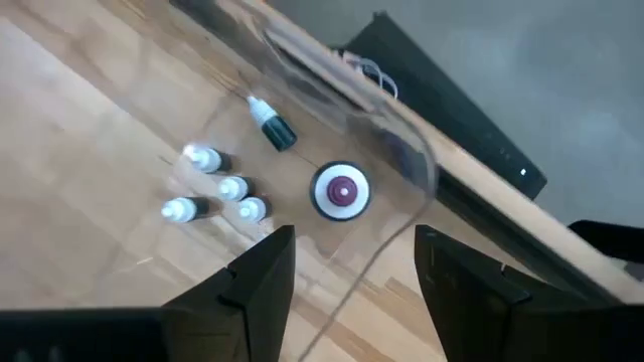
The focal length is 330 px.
The sideways direction that takes the gripper away from the small bottle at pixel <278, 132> is right.
In image coordinates, the white bottle cap at pixel <233, 185> lies on the following side of the gripper: left.
